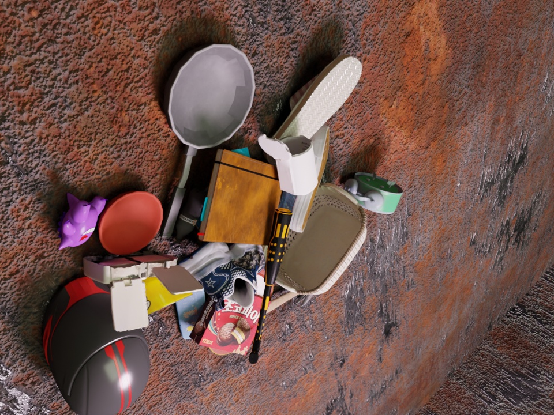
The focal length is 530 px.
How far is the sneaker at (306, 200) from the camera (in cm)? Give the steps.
Edges: (325, 124), (295, 232)
Actual size across the view ≈ 23.9 cm
Size in the image = sqrt((325 - 295)^2 + (232 - 124)^2) = 112 px
Distance from the camera = focal length * actual size / size in the image = 530 * 23.9 / 112 = 113.1 cm
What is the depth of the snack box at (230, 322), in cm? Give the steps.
Edges: (192, 329), (256, 329)
Actual size across the view ≈ 13.8 cm
Size in the image = 256 - 192 = 64 px
Distance from the camera = focal length * actual size / size in the image = 530 * 13.8 / 64 = 114.3 cm
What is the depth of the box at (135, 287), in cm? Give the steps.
Edges: (85, 275), (193, 275)
Actual size across the view ≈ 18.1 cm
Size in the image = 193 - 85 = 108 px
Distance from the camera = focal length * actual size / size in the image = 530 * 18.1 / 108 = 88.8 cm
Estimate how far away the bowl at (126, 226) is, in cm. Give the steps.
Edges: (98, 222), (161, 222)
Actual size across the view ≈ 10.8 cm
Size in the image = 161 - 98 = 63 px
Distance from the camera = focal length * actual size / size in the image = 530 * 10.8 / 63 = 90.9 cm
